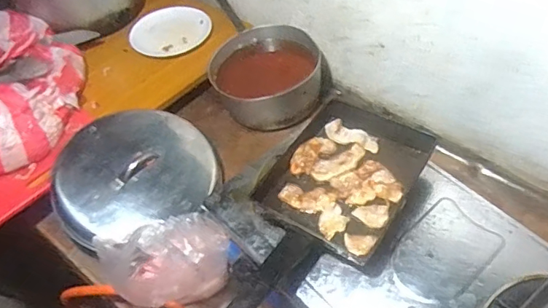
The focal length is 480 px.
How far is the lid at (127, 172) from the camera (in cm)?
89.2
